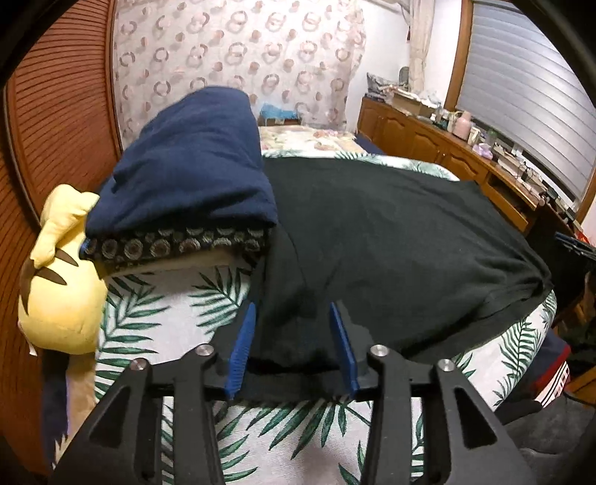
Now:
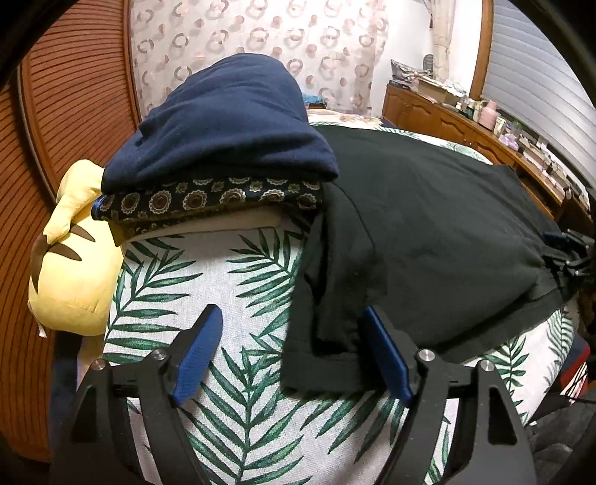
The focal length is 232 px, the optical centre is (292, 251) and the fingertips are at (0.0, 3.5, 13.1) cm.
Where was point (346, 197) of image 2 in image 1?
[288, 239]
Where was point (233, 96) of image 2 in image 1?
[192, 147]
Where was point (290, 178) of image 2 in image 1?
[237, 227]
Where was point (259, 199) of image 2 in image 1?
[211, 247]
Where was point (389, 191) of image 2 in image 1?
[332, 227]
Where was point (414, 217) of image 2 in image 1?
[355, 251]
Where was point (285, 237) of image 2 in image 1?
[237, 274]
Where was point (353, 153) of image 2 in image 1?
[306, 188]
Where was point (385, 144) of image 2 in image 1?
[342, 174]
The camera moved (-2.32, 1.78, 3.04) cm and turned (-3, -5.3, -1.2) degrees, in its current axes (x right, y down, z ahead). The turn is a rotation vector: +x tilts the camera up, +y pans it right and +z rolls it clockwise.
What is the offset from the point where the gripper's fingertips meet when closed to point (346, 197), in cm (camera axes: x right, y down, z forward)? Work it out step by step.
Match in image 1: (288, 239)
Lens distortion: small
With the camera's turn undone = (288, 239) rotated by (3, 5.3, 1.2) degrees = (310, 227)
Disparity in x = 310 - 346 = -36 px
Pixels from centre = 310 - 292 = 18 px
Depth = (focal length * move right - pixels from centre * move ahead) / disparity = (232 * (-2.32) - 18 * 3.04) / (-36) = (-538.24 - 54.72) / (-36) = -592.96 / (-36) = 16.5 cm
Right of the camera ~ 4.0 cm
Down from the camera ~ -4.0 cm
From the fingertips = (right, down, depth) - fingertips = (4.0, -4.0, 16.5) - (0.0, 3.5, 13.1) = (4.0, -7.5, 3.4) cm
Between the fingers? no
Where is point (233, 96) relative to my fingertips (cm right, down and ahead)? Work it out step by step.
Match in image 1: (192, 147)
Lens distortion: too large to triangulate
Depth by eye ~ 14.4 cm
Right of the camera ~ -4.5 cm
Down from the camera ~ -11.9 cm
From the fingertips = (right, down, depth) - fingertips = (-4.5, -11.9, 14.4) - (0.0, 3.5, 13.1) = (-4.5, -15.4, 1.3) cm
Between the fingers? no
